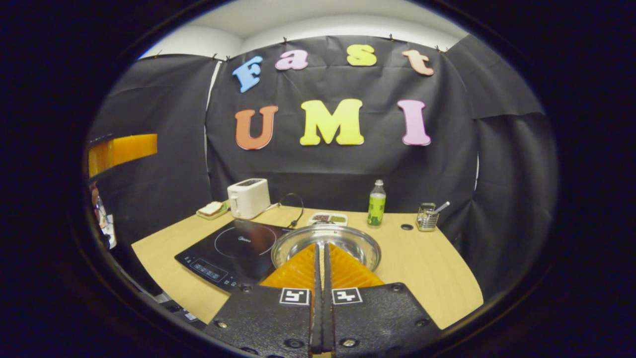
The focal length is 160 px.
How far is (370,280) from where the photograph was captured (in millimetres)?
85

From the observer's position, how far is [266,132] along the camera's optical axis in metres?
0.880

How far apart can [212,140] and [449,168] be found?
1.472 metres

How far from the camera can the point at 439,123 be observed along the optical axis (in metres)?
0.670

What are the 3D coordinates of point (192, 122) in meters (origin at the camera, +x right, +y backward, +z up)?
(-0.857, -0.746, 0.459)

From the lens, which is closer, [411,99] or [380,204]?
[380,204]

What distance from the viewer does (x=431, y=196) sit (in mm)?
758

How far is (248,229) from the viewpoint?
1.600ft

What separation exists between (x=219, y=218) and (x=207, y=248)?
0.308 meters

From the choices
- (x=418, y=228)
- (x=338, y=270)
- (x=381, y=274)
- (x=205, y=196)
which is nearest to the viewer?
(x=338, y=270)

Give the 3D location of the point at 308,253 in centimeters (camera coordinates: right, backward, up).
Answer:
(-0.9, -12.7, -7.0)

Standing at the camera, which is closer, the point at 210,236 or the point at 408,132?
the point at 210,236

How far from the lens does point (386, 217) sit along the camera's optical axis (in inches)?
26.80

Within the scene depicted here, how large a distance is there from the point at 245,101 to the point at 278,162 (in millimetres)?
516

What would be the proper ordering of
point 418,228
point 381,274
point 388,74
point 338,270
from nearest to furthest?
point 338,270 < point 381,274 < point 418,228 < point 388,74

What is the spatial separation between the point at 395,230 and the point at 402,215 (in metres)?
0.173

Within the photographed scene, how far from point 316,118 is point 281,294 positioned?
91.6 cm

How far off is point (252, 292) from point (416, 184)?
92.2cm

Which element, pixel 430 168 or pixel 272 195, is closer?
pixel 430 168

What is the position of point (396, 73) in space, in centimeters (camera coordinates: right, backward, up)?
(47.5, -67.3, 75.7)

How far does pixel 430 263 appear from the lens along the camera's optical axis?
323mm

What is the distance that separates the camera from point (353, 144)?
0.833 meters

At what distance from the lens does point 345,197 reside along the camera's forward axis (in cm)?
88.1
